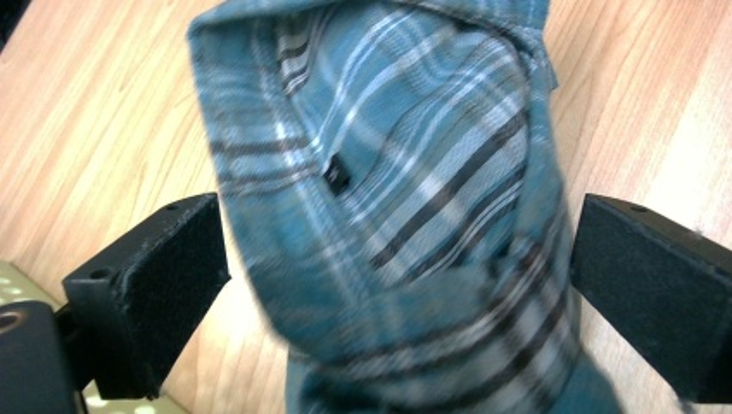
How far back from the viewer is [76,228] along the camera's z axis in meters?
0.26

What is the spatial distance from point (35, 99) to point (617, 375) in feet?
1.44

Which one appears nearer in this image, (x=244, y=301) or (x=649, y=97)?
(x=649, y=97)

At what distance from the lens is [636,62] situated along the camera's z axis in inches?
6.62

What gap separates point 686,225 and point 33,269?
15.09 inches

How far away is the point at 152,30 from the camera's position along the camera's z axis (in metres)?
0.28

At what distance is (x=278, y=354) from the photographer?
0.19 meters

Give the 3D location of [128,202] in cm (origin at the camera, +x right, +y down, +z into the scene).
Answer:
(-15.9, -0.3, 24.9)

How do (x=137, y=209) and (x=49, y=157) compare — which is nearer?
(x=137, y=209)

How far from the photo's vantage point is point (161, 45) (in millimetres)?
277

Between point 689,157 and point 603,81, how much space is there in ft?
0.16

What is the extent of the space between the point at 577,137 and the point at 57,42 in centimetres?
40.7

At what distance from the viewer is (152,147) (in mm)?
254

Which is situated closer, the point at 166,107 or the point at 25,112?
the point at 166,107

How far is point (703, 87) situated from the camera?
15.8 centimetres

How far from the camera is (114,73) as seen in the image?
0.29 meters

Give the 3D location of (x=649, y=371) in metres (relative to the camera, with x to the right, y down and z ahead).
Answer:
(0.108, 0.062, 0.141)

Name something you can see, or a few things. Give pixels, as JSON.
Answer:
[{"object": "cloth", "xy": [389, 199]}]
